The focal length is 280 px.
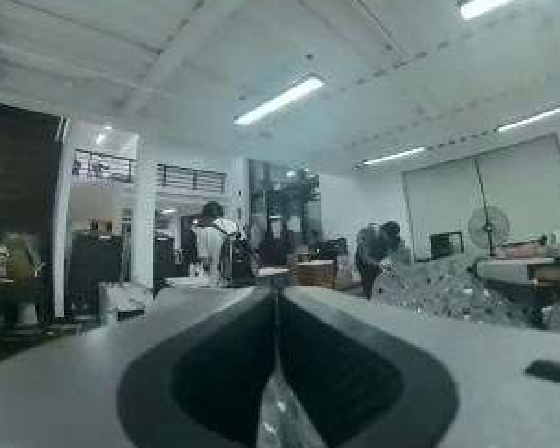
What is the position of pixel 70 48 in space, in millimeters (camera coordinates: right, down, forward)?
(-1927, -1470, 1809)

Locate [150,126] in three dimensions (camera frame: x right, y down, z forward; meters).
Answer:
(-1.749, -1.241, 3.328)

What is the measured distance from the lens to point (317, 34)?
200.2 cm

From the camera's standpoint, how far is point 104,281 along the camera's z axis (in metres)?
3.035

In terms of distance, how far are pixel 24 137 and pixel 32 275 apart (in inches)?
74.98

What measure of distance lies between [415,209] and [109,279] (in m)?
6.061

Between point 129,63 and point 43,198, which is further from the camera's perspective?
point 43,198

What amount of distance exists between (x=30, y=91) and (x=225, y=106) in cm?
235.1

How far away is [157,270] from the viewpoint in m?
3.506

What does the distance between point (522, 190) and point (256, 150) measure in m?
5.398

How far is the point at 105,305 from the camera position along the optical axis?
8.546 ft

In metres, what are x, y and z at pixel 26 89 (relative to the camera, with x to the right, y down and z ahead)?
(-2.818, -1.299, 2.159)

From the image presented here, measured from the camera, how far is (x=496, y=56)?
223.2 centimetres

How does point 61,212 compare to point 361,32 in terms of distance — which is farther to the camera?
point 61,212

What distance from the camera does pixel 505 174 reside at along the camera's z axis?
191.05 inches

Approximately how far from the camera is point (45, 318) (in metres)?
2.566

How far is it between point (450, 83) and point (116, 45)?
3.762 meters

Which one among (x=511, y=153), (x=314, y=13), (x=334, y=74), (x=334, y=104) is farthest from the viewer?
(x=511, y=153)

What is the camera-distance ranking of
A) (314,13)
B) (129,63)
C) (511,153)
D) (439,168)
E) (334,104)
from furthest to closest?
(439,168), (511,153), (334,104), (129,63), (314,13)

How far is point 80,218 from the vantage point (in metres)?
4.117

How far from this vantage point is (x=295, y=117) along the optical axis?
3.698 meters

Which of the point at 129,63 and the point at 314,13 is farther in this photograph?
the point at 129,63

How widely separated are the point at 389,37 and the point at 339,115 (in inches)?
65.40
